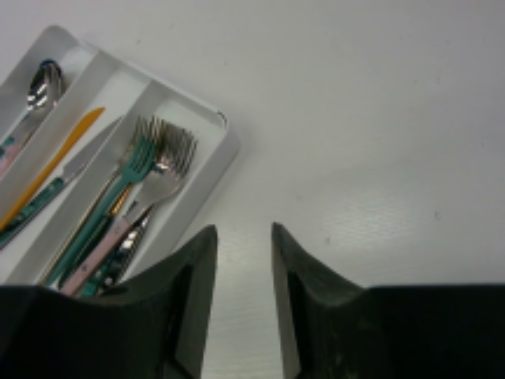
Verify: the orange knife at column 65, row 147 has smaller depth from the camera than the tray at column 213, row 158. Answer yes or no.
no
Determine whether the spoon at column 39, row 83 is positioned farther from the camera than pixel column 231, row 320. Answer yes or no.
yes
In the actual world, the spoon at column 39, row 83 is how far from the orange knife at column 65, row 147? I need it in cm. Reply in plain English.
It's about 7.6cm.
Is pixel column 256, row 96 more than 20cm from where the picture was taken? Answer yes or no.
yes
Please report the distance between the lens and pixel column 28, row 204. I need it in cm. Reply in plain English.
It's roughly 32.7cm from the lens.
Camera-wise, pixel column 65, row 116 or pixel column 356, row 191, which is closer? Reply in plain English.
Pixel column 356, row 191 is nearer the lens.
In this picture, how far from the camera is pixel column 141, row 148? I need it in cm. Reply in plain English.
Looks like 31.0cm.
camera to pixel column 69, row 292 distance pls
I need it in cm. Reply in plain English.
Approximately 28.3cm.
